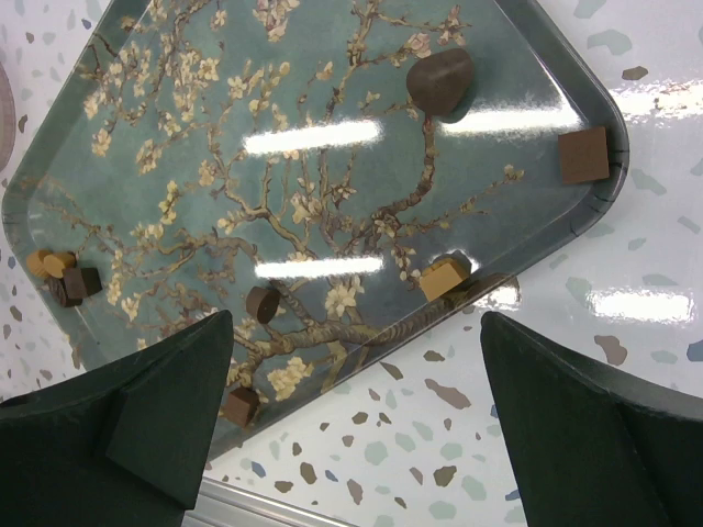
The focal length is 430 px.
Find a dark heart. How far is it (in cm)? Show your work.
Position in the image: (439, 82)
Opposite edges: (410, 95), (474, 73)
Apparent size = √((474 − 410)² + (95 − 73)²) = 68 px
Real size ≈ 3.2 cm
Distance = focal length × real size ÷ apparent size = 430 × 3.2 ÷ 68 = 20.2 cm
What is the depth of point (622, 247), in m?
0.22
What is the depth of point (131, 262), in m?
0.36
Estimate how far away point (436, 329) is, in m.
0.27
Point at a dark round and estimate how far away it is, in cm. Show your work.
Position in the image: (261, 303)
Opposite edges: (246, 298), (277, 309)
Apparent size = √((277 − 246)² + (309 − 298)²) = 33 px
Real size ≈ 2.3 cm
Distance = focal length × real size ÷ apparent size = 430 × 2.3 ÷ 33 = 30.0 cm
